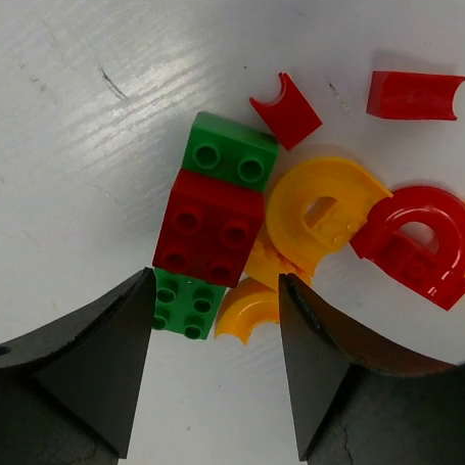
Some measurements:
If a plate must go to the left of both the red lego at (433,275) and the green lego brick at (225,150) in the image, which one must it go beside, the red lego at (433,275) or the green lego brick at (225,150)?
the green lego brick
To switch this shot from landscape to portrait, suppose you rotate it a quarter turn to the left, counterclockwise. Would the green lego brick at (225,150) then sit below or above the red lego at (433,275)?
below
